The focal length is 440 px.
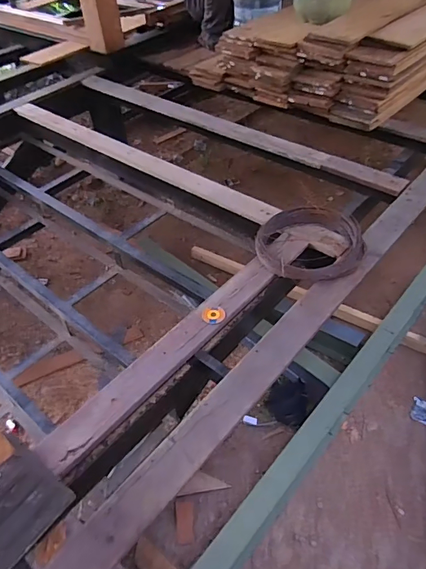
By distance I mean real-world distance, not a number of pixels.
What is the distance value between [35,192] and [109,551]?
5.054 feet

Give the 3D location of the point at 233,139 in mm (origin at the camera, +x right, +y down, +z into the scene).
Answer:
(88, -638, 1929)

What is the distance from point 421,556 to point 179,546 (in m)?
0.734

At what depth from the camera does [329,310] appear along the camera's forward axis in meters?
1.159

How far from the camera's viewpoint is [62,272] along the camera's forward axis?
2514 mm

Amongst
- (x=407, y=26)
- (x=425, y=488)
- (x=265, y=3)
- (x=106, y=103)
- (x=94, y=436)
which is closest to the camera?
(x=94, y=436)

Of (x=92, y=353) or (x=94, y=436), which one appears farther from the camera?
(x=92, y=353)

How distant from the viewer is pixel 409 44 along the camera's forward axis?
1639mm

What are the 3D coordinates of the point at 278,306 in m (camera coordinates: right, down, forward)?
(0.233, 0.078, 1.566)

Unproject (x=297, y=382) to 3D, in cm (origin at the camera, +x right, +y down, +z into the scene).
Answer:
(33.8, 39.2, 175.1)

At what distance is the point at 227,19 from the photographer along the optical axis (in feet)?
8.206

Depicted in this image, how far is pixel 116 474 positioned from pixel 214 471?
39.6cm

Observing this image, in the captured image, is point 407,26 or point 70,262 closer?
point 407,26

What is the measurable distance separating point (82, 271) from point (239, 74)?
1.331m

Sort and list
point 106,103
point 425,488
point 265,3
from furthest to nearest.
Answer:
point 106,103
point 265,3
point 425,488

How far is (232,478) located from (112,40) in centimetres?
226.5

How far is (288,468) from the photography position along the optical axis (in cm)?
140.8

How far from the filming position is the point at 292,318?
1.128 meters

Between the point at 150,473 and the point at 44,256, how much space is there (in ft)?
6.296

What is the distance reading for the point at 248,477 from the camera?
1479 mm

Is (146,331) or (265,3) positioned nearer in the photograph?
(146,331)

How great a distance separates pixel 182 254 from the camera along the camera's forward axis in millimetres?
2567

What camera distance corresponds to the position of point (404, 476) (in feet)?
4.905
